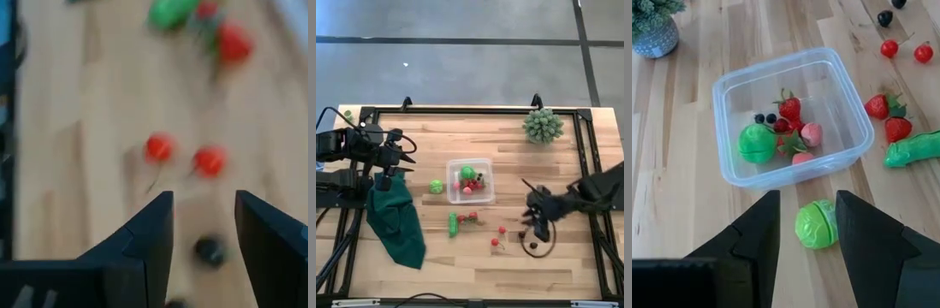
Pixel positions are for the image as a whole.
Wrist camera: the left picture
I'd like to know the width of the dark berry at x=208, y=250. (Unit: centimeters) It measures about 2.2 centimeters.
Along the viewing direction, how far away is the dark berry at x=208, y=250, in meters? That's 0.205 meters.
